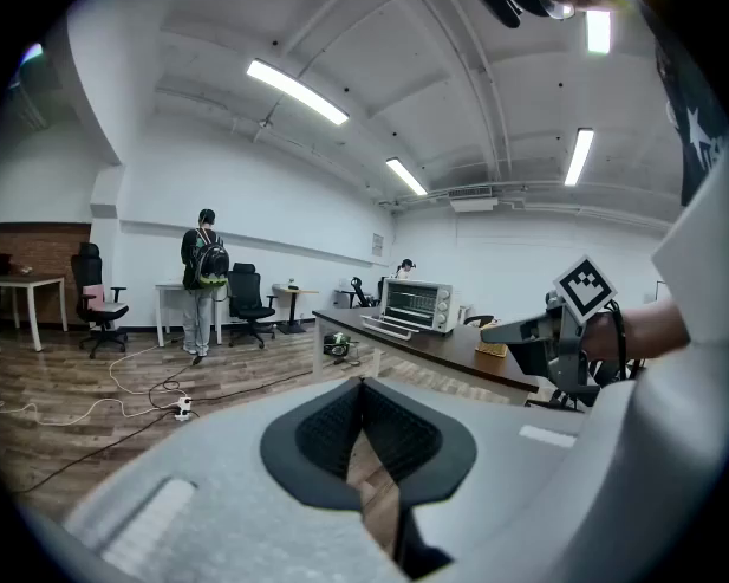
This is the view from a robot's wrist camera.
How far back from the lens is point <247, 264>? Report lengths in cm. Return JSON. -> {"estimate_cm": 235.4}
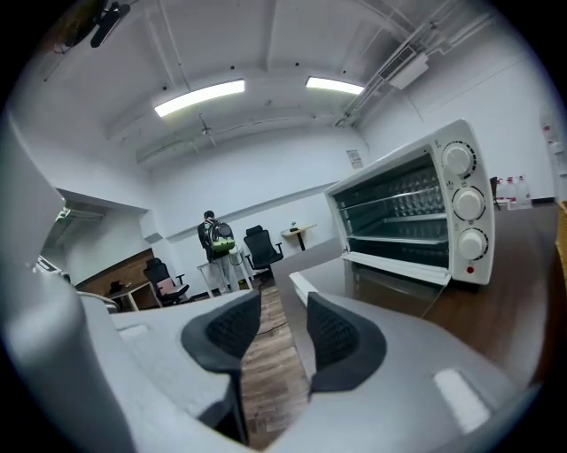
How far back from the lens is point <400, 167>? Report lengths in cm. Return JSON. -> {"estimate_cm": 20.4}
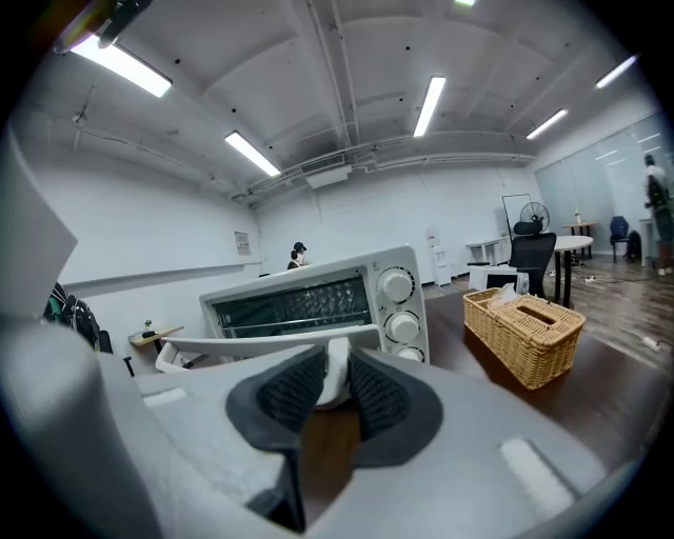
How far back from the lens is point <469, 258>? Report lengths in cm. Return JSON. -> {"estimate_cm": 322.6}
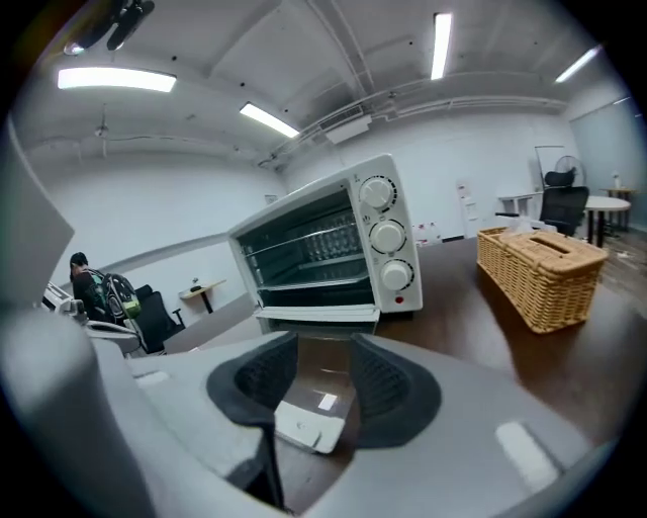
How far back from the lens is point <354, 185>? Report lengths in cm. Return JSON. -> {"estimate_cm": 20.8}
